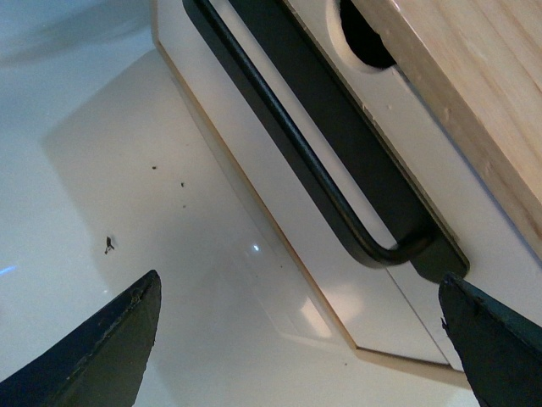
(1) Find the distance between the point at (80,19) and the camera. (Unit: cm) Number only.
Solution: 31.4
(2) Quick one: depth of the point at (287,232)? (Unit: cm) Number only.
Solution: 28.1
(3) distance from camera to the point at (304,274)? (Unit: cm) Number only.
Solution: 29.7
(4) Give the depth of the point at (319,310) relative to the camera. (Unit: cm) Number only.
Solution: 29.9
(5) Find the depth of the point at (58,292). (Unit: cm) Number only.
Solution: 24.9
